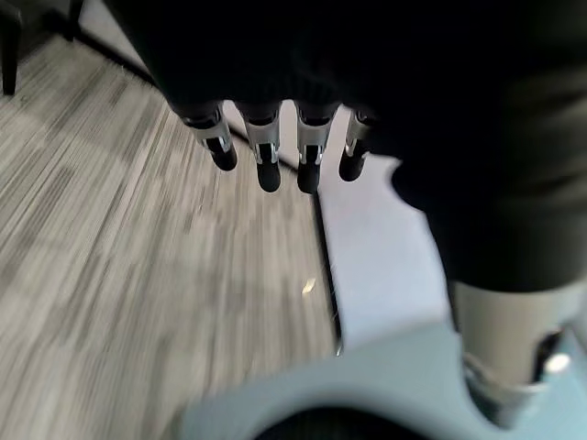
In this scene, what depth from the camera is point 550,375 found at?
6.3 centimetres

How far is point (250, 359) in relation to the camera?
72.5 cm

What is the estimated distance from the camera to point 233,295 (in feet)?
2.567

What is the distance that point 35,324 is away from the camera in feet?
1.613

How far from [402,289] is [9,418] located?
0.862 metres

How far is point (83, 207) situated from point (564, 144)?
0.790 meters

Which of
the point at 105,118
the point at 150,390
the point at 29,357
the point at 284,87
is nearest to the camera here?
the point at 284,87

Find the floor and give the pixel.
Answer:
(129,266)

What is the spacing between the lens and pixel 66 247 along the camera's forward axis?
0.579 m

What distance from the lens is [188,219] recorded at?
80.3cm

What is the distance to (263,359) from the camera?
749 mm

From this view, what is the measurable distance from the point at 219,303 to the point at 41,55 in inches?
31.27

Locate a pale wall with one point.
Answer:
(385, 276)

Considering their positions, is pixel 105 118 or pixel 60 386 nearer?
pixel 60 386

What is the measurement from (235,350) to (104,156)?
58.9cm

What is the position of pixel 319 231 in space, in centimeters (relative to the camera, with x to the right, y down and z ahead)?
(8.2, -2.5, 117.7)

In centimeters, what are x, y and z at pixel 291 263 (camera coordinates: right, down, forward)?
(-2.9, 9.0, 98.6)

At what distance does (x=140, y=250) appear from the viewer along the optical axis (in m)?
0.675

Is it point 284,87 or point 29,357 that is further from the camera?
point 29,357

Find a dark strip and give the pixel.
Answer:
[326, 276]
